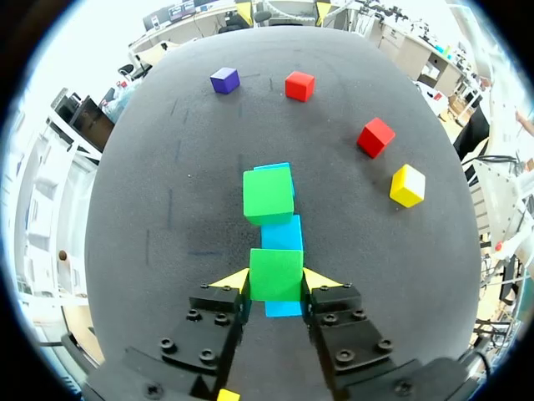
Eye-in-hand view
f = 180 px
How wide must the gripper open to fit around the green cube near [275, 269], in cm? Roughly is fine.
3 centimeters wide.
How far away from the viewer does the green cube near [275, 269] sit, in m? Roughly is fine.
I'd estimate 0.10 meters.
